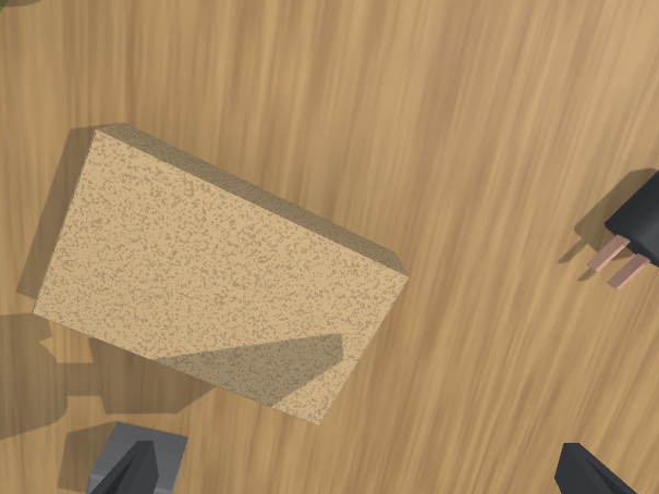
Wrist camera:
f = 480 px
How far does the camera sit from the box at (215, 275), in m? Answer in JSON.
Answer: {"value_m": 0.164}
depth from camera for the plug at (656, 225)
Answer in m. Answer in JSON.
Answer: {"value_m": 0.176}
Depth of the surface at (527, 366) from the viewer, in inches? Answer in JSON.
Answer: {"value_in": 8.6}
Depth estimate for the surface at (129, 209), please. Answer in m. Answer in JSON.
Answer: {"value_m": 0.155}
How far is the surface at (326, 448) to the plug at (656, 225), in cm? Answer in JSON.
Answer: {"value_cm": 16.6}
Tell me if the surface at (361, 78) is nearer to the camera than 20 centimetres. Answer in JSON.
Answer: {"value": true}
